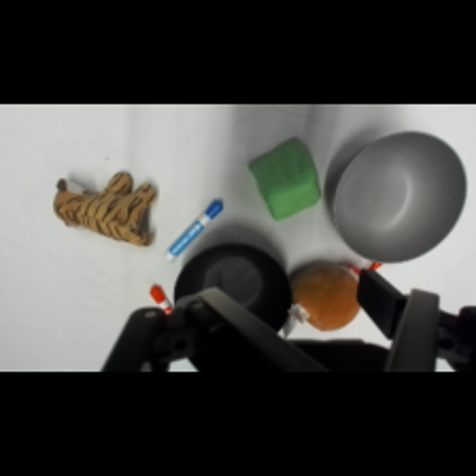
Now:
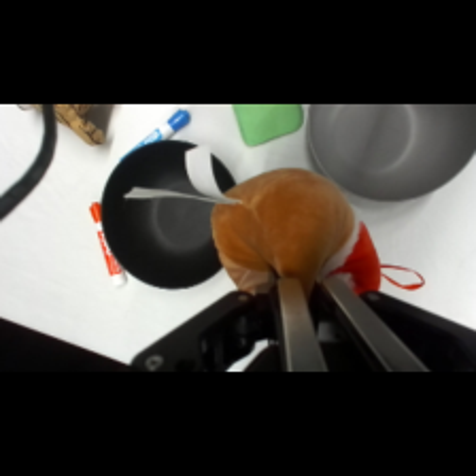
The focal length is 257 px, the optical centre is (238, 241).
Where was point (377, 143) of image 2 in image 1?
[381, 204]
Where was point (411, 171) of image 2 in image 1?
[410, 225]
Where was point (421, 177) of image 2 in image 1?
[419, 234]
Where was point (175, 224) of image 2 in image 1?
[224, 290]
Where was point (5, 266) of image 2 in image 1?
[79, 348]
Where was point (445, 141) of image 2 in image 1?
[434, 203]
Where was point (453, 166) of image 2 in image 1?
[443, 229]
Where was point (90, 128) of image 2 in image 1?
[145, 238]
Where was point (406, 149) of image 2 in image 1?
[404, 206]
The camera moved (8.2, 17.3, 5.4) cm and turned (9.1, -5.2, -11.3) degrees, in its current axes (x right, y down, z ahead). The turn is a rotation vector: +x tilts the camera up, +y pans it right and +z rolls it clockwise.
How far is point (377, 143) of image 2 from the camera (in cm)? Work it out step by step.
Match in image 1: (381, 204)
Lens distortion: small
Corrected for the turn = (381, 204) rotated by (-9.1, 5.2, 11.3) degrees = (414, 277)
Parallax in y = 277 - 143 = 134 px
Pixels from centre = 277 - 241 = 36 px
Depth = (focal length * move down - pixels from centre * move ahead) / parallax = (257 * 17.3 - 36 * 5.4) / 134 = (4446.1 - 194.4) / 134 = 4251.7 / 134 = 31.7 cm
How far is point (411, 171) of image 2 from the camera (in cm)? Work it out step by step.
Match in image 1: (410, 225)
Lens distortion: small
Corrected for the turn = (410, 225) rotated by (-9.1, 5.2, 11.3) degrees = (444, 305)
Parallax in y = 305 - 171 = 134 px
Pixels from centre = 305 - 241 = 64 px
Depth = (focal length * move down - pixels from centre * move ahead) / parallax = (257 * 17.3 - 64 * 5.4) / 134 = (4446.1 - 345.6) / 134 = 4100.5 / 134 = 30.6 cm
